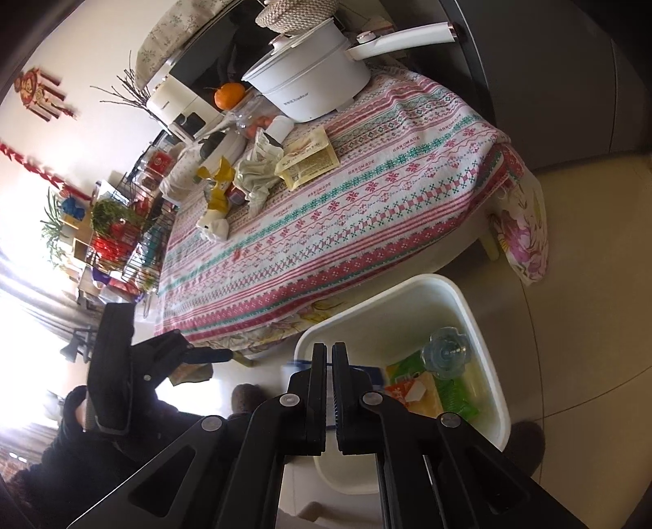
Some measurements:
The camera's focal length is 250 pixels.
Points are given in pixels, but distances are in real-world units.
A straight line from the spot at x=380, y=131 to the spot at x=440, y=302 would be 26.7cm long.
The spot at x=317, y=272 sits 30.6cm from the camera.
Out of the spot at x=203, y=374 and the spot at x=440, y=302, closest to the camera is the spot at x=440, y=302.
In camera coordinates, the spot at x=137, y=371 has a depth of 18.0cm.
From the camera's viewpoint, the farther of the spot at x=348, y=423 and the spot at x=214, y=274 is the spot at x=214, y=274.
The depth at the spot at x=380, y=131 is 32.6cm.
